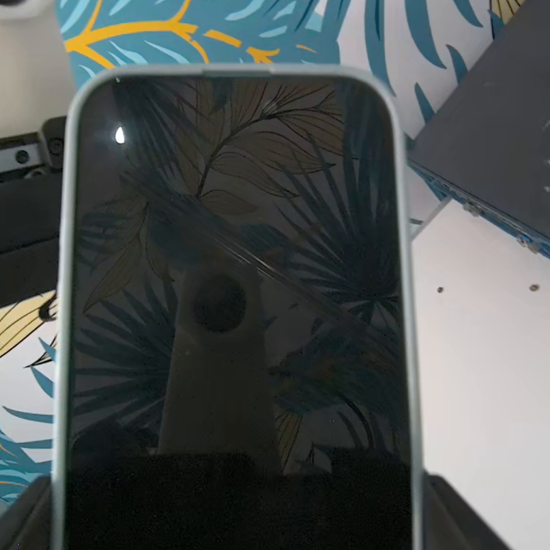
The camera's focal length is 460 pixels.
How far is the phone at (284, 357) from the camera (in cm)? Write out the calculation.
True size ~ 7.1 cm
Endpoints: (59, 359), (414, 356)
Size in the image = sqrt((414 - 59)**2 + (359 - 356)**2) = 355 px
Depth = focal length * true size / size in the image = 460 * 7.1 / 355 = 9.2 cm
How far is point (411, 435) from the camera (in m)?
0.091
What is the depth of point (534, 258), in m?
0.353
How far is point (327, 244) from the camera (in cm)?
9.6
